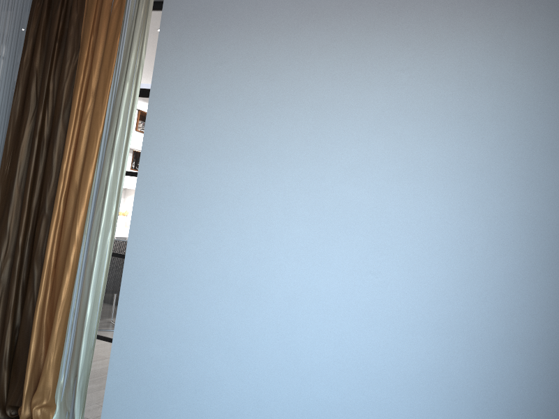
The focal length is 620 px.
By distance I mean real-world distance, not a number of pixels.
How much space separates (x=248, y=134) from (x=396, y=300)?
116 centimetres

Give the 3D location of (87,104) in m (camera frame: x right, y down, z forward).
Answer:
(-1.13, -0.62, 3.60)

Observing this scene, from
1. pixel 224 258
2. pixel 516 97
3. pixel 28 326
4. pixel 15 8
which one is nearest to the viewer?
pixel 516 97

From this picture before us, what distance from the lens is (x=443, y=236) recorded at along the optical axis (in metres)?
2.90

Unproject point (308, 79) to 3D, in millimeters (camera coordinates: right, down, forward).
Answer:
(148, -671, 3204)

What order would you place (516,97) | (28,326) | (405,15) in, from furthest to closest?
(28,326) > (405,15) > (516,97)

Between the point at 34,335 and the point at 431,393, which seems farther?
the point at 34,335

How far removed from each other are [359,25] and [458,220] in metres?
1.09

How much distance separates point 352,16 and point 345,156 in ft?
2.35

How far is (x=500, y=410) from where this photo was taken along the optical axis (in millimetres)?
2755

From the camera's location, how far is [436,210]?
292 centimetres

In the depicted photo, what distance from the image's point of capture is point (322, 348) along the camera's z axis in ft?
10.1

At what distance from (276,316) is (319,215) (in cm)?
57

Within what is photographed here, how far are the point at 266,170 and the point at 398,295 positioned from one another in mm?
932

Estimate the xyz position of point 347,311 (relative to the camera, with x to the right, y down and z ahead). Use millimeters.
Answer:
(334, 498, 3037)

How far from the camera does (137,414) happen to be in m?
3.43

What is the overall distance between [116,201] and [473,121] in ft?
6.46

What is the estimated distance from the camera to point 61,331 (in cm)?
349

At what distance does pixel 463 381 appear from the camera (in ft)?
9.25

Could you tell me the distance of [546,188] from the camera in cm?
276

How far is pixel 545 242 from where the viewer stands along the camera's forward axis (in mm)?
2740

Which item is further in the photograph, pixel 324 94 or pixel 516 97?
pixel 324 94

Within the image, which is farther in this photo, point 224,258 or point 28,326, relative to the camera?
point 28,326
